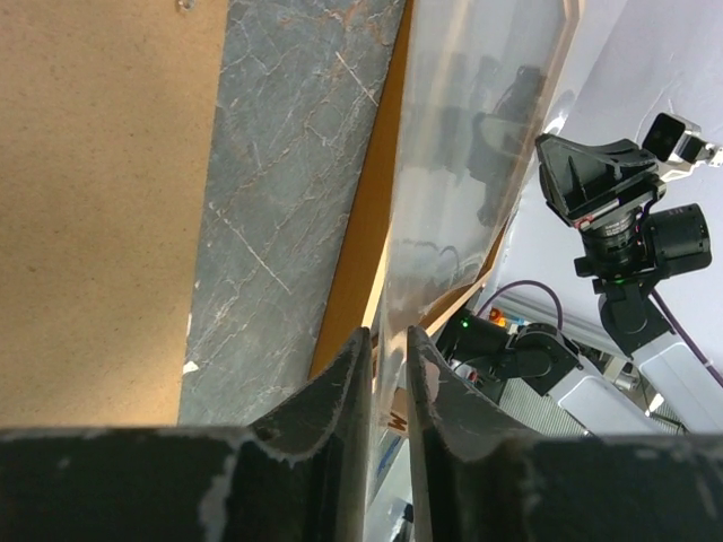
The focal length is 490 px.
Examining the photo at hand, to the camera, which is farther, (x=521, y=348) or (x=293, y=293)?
(x=521, y=348)

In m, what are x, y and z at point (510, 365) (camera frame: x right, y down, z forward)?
(0.175, 0.111, 0.563)

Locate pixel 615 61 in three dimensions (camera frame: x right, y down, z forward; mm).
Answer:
(317, -262, 586)

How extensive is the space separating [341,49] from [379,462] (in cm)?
44.0

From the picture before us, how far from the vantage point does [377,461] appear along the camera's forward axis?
50.0 cm

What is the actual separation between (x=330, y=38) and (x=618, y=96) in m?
0.585

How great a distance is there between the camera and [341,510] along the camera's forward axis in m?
0.064

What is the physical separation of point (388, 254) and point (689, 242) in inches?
15.72

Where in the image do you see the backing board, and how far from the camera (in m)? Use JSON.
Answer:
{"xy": [54, 169], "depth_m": 0.093}

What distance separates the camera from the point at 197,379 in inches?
6.57

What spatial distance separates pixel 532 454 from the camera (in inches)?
1.25

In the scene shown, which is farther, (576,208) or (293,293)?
(576,208)

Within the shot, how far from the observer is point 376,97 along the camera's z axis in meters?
0.205

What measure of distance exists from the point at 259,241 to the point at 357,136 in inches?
2.59

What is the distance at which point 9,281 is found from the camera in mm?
93

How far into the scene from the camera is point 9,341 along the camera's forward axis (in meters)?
0.098

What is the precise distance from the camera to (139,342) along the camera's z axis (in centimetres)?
12.9

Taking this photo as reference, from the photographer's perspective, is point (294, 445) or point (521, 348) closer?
point (294, 445)
